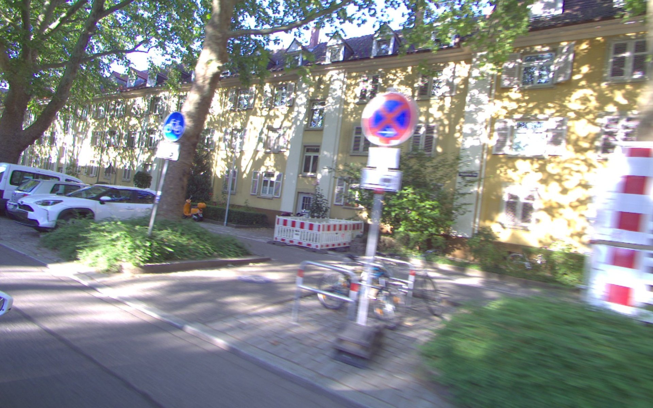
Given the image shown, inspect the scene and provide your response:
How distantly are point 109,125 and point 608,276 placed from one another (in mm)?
39946

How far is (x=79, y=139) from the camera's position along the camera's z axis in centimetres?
3711

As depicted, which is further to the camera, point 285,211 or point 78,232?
point 285,211

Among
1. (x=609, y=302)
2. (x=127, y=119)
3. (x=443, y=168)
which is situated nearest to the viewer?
(x=609, y=302)

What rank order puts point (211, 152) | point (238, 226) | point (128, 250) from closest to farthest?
point (128, 250)
point (238, 226)
point (211, 152)

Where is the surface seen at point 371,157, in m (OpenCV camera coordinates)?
(2.42, -2.99, 18.67)

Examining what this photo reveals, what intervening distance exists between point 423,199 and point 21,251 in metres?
12.9

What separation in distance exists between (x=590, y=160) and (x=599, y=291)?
1229 centimetres

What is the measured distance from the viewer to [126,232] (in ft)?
24.1

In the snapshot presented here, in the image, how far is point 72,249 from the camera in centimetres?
662

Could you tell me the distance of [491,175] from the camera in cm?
1505

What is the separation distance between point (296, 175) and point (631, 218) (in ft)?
60.0

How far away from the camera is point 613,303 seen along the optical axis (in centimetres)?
372

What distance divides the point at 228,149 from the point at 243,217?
780 centimetres

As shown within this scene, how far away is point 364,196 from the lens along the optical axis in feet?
53.8

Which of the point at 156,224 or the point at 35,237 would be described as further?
the point at 35,237

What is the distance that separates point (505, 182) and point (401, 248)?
569 cm

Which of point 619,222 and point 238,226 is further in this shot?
point 238,226

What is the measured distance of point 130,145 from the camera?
3175 cm

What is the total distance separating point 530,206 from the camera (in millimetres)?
14220

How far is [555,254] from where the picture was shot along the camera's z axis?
35.5 ft

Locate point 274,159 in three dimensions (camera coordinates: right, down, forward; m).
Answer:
(-3.51, -3.42, 22.24)

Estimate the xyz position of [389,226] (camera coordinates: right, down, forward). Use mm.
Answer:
(2669, 576, 14511)
